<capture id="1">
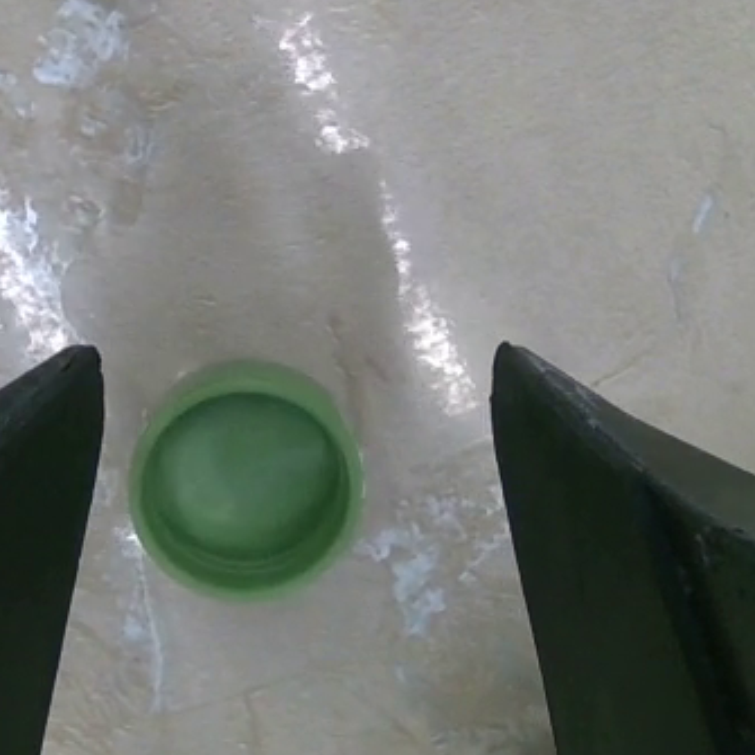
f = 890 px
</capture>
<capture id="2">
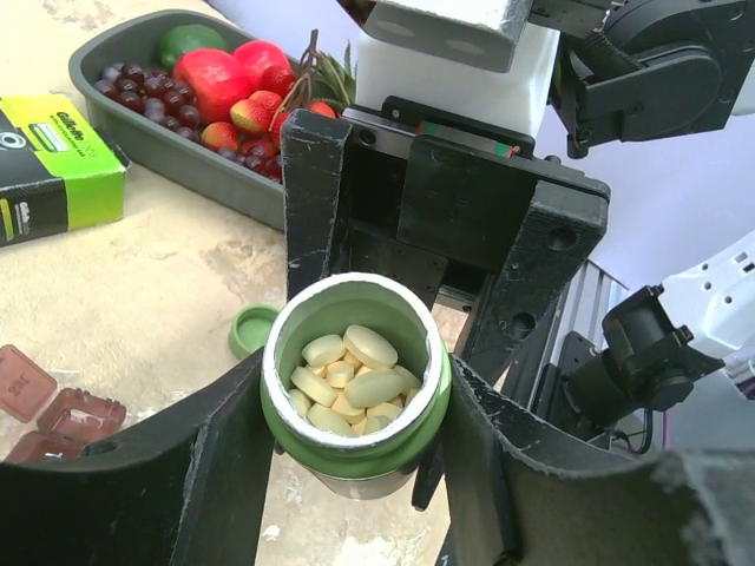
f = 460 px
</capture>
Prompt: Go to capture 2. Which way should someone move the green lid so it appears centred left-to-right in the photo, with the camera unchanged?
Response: right

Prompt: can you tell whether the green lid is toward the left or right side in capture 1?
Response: left

